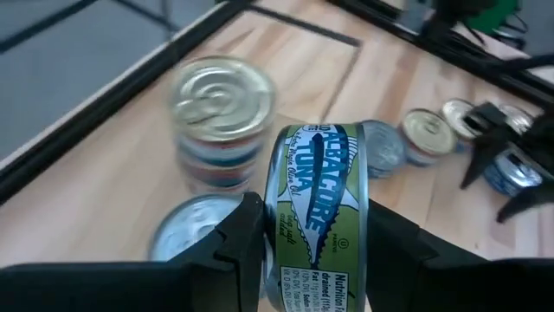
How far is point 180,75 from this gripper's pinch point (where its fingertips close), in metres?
0.16

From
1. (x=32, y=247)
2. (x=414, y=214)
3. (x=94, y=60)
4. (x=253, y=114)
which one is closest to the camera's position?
(x=253, y=114)

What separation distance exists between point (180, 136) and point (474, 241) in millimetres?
406

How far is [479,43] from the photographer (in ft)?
1.98

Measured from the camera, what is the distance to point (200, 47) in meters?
0.47

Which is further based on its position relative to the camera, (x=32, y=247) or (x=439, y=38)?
(x=439, y=38)

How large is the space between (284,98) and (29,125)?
1.41m

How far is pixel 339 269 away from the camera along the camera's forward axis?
8.3cm

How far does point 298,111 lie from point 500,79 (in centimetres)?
44.7

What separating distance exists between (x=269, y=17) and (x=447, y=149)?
0.40 m

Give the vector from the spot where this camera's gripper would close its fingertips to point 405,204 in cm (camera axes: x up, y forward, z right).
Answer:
(-4.6, 28.2, 16.7)

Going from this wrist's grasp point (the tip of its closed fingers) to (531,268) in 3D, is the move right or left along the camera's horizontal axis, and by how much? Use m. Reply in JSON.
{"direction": "right", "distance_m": 0.022}

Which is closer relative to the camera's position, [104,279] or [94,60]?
[104,279]

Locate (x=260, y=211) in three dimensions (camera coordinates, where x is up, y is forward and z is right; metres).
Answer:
(-0.016, 0.087, -0.006)

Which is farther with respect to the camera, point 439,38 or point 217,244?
point 439,38

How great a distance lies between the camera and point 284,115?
0.43 meters

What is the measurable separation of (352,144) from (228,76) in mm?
159

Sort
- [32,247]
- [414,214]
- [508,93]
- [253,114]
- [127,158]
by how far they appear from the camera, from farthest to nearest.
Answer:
[508,93] → [414,214] → [127,158] → [32,247] → [253,114]

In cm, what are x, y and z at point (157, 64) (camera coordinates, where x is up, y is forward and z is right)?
(14.0, 41.5, -18.2)

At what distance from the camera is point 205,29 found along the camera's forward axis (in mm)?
489

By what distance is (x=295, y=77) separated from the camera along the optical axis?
0.48m

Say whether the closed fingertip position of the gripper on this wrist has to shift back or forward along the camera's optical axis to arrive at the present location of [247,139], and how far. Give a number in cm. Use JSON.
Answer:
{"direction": "forward", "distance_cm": 9.9}

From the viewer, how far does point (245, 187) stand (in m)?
0.29

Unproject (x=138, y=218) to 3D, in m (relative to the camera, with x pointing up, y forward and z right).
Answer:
(-0.065, 0.303, -0.154)

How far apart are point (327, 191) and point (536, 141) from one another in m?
0.39

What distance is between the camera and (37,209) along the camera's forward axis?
291 mm

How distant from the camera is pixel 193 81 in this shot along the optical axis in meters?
0.22
